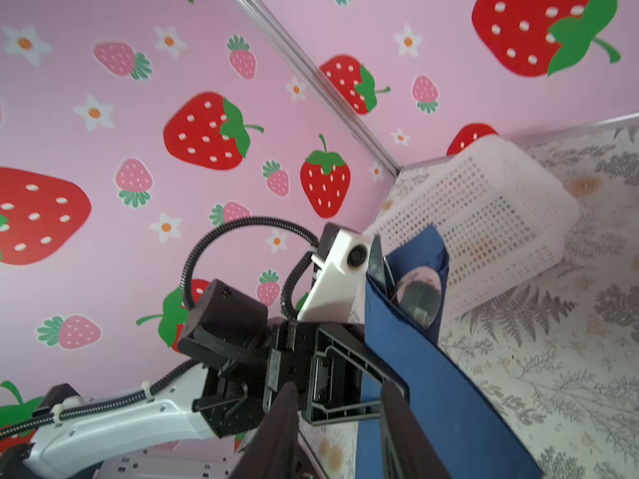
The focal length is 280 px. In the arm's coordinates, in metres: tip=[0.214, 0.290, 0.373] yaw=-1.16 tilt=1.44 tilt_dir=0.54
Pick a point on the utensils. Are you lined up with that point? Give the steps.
Utensils: pixel (416, 290)
Going straight down, the gripper lands at: (440, 454)
Error right in the picture ≈ 0.014 m (measured in the arm's xy plane; from this camera angle, the point appears left of the landing spot)
Error up in the picture ≈ 0.078 m
Picture right, in the arm's axes = (cos(yaw), sin(yaw)) = (cos(-1.16), sin(-1.16)) = (0.399, -0.917)
Picture up, in the arm's axes = (-sin(yaw), cos(yaw)) = (0.917, 0.399)
Move = error right · picture right + error up · picture up = 0.014 · (0.399, -0.917) + 0.078 · (0.917, 0.399) = (0.077, 0.018) m
Goal = tip + move = (0.214, 0.290) + (0.077, 0.018) = (0.291, 0.308) m
Distance to move = √(0.077² + 0.018²) = 0.079 m
Lined up (within 0.02 m)? 0.079 ≥ 0.02, so no
